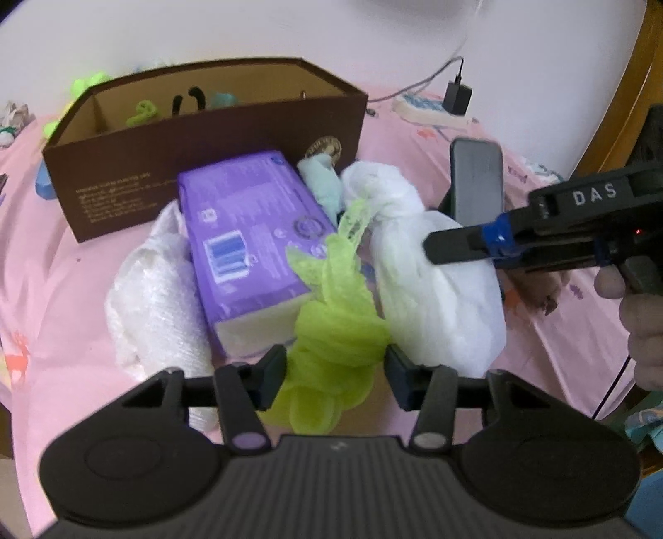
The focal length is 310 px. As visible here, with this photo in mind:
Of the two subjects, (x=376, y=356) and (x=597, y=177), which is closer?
(x=597, y=177)

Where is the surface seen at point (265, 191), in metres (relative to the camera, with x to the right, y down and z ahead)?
(-0.055, -0.061, 0.216)

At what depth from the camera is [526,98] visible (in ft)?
2.601

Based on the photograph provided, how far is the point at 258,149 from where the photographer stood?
0.255m

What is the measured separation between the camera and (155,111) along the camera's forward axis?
11.25 inches

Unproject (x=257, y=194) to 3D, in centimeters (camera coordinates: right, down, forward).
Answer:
(-6.0, -5.8, 21.3)

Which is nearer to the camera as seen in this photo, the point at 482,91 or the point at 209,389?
the point at 209,389

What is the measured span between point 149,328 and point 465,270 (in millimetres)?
175

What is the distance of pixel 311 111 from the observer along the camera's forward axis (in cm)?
25.3

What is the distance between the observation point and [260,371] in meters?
0.106

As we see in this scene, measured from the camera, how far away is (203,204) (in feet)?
0.665

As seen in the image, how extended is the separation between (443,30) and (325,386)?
2.784 feet

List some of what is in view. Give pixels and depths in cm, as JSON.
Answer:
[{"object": "white wall", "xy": [289, 29], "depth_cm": 50.2}, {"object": "white power strip", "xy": [427, 108], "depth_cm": 53.8}, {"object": "black charger", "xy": [457, 98], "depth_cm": 51.3}]

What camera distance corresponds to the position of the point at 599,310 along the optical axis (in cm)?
30.2

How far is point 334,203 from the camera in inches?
8.93

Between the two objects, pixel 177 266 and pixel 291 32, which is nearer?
pixel 177 266

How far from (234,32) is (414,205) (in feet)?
2.028

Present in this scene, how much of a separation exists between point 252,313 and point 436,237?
0.105m
